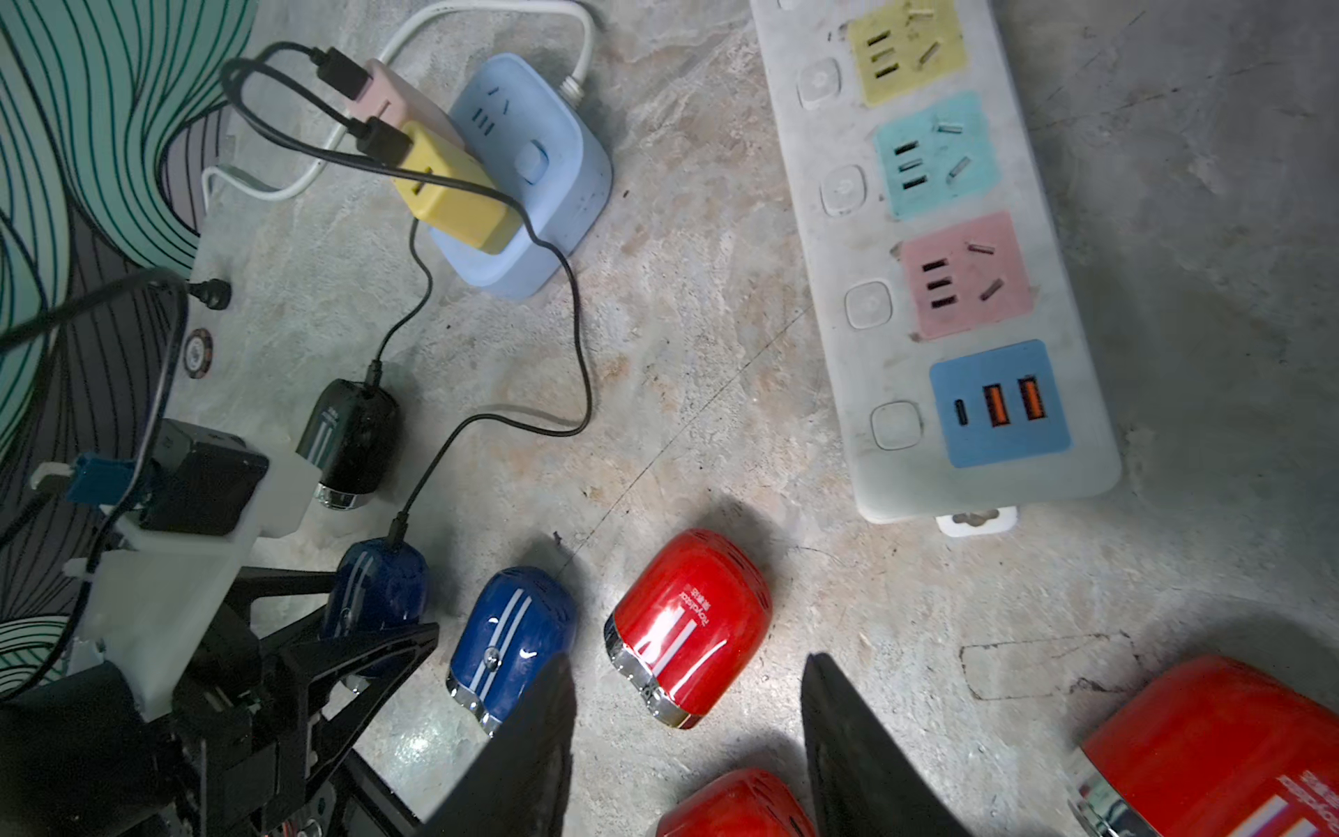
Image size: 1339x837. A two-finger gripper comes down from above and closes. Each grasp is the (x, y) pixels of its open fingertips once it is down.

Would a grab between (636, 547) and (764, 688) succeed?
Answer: Yes

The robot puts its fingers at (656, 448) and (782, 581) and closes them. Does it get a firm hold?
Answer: No

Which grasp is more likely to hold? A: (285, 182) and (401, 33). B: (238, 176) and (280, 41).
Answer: A

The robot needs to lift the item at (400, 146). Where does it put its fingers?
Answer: [[342, 220], [374, 6]]

